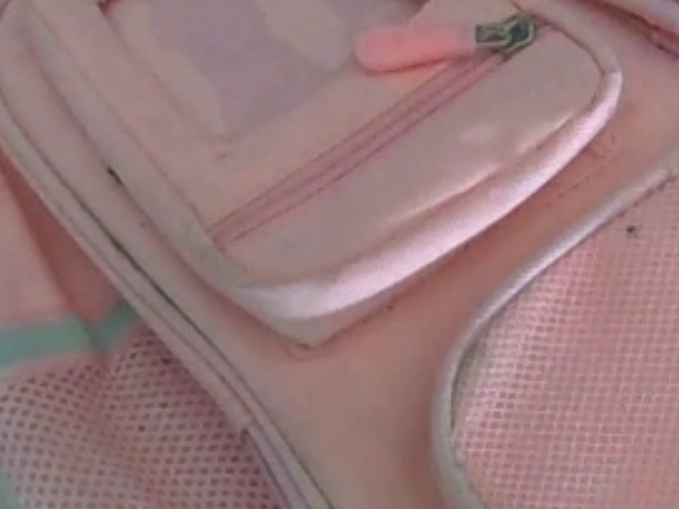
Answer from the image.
What's the straight distance from the surface at 88,262 over to the surface at 497,257? 0.115 meters
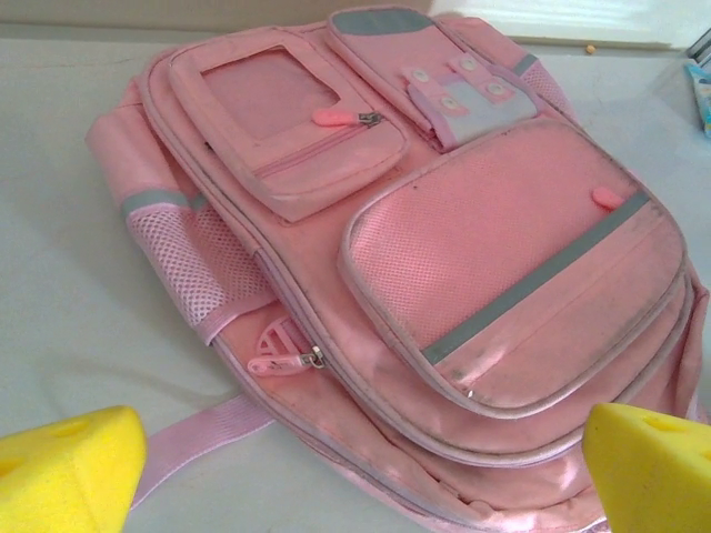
What's the straight distance from the surface at 401,428 over to the surface at 551,314? 0.103 meters
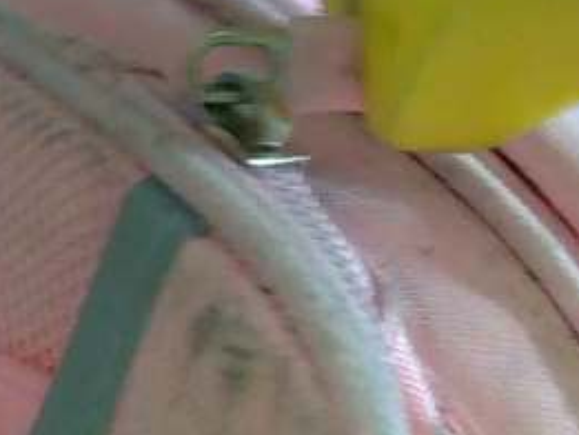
What's the straight distance from the surface at 298,291 over to the surface at 273,376? 0.008 meters
